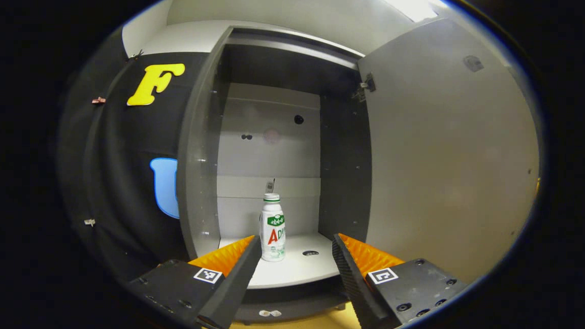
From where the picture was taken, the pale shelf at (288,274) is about 28.8 cm away.
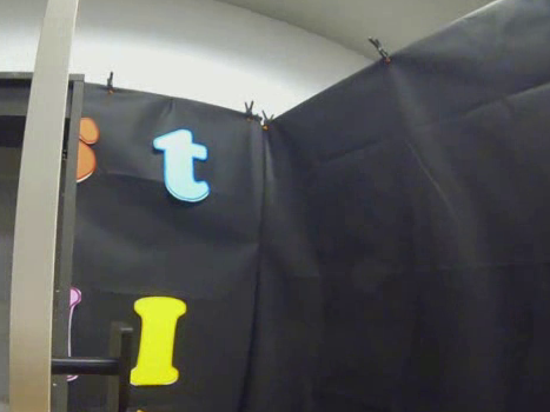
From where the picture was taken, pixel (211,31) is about 157.0 cm away.
